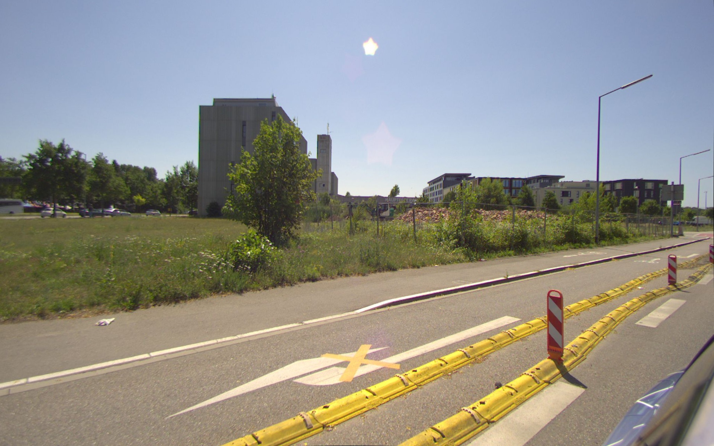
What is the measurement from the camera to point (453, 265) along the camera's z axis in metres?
10.9

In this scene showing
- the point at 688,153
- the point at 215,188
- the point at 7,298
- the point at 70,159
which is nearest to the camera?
the point at 7,298

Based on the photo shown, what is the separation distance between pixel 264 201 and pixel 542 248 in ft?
40.6

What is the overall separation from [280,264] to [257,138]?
9.85 meters

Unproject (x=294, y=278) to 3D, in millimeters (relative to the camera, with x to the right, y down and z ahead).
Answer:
(-1219, 1224, 7820)

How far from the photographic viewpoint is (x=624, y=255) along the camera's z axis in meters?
15.9

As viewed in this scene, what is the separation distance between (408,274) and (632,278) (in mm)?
5876

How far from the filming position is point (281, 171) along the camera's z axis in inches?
610

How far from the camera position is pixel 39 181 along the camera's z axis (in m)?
49.0

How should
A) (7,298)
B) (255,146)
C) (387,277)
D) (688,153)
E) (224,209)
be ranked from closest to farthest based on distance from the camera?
1. (7,298)
2. (387,277)
3. (224,209)
4. (255,146)
5. (688,153)

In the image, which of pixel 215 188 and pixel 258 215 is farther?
pixel 215 188

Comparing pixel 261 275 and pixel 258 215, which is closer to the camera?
pixel 261 275

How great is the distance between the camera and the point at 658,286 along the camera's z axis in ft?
28.1

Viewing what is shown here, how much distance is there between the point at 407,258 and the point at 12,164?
92.1m

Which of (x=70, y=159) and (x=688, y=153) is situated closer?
(x=688, y=153)

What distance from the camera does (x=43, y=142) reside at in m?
50.4

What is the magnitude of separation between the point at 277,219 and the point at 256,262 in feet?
28.0

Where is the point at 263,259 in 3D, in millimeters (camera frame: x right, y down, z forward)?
(-1939, 855, 8024)

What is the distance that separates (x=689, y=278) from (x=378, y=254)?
320 inches

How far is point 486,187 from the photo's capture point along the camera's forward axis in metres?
68.7

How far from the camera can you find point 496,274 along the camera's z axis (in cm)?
956

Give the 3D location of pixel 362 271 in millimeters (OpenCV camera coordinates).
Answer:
(238, 1264, 9099)

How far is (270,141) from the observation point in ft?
49.1
